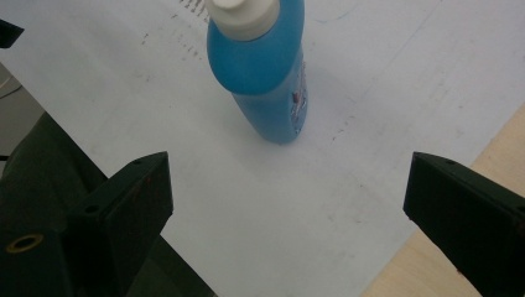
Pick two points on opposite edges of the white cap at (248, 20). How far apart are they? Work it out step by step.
Actual size ~ 2.8 cm
Opposite edges: (213, 20), (275, 20)
Size in the image = 275 - 213 = 62 px
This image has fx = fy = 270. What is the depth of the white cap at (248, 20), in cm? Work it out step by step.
Distance = focal length * actual size / size in the image = 270 * 2.8 / 62 = 12.2 cm
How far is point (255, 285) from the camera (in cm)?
27.7
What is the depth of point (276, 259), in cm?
27.7
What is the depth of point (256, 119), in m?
0.197
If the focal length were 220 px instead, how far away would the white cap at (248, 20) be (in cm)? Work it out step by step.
Distance = focal length * actual size / size in the image = 220 * 2.8 / 62 = 9.9 cm
